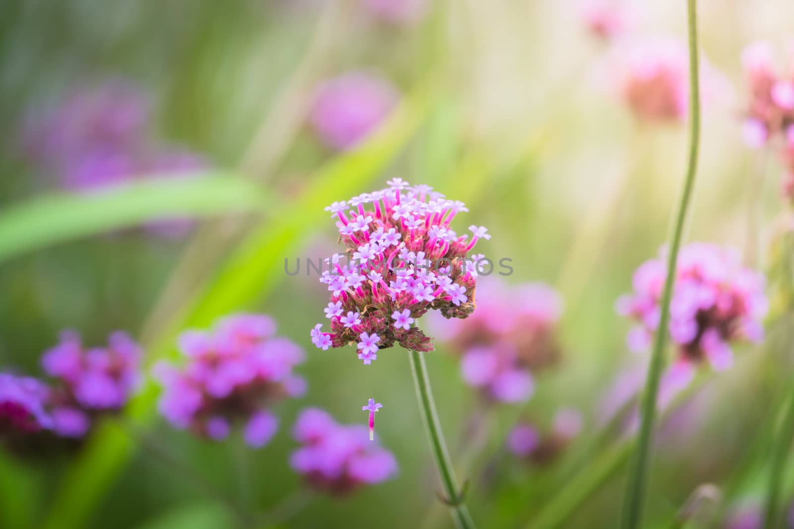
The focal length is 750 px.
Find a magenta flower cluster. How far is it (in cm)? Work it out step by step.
Pixel: (397, 269)
Endpoints: (340, 346), (441, 194)
Size in pixels = √((441 − 340)² + (346 − 194)²) = 182 px
Actual size ≈ 4.7 cm
Depth = focal length × actual size / size in pixels = 750 × 4.7 / 182 = 19.4 cm
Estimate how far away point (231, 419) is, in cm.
27.2
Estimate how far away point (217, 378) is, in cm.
26.5
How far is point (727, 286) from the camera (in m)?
0.245
